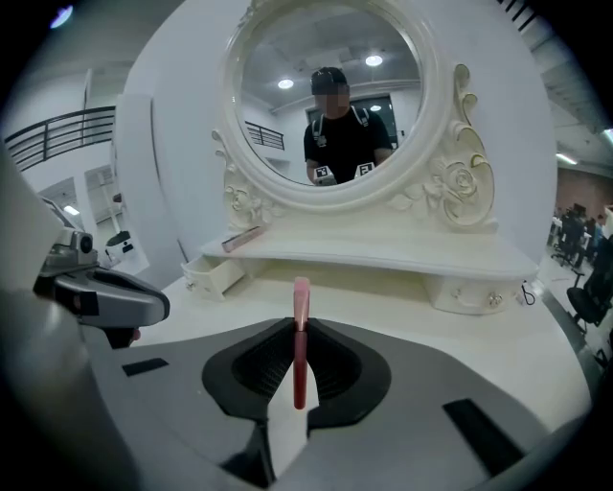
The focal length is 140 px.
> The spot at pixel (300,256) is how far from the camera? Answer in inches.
About 9.5 in.
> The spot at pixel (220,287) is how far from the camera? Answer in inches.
About 11.2 in.
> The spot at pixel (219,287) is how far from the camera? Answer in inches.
About 11.1 in.
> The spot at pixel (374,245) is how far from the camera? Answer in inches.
About 8.8 in.
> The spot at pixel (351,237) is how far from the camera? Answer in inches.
About 10.8 in.
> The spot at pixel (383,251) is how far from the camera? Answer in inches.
About 7.9 in.
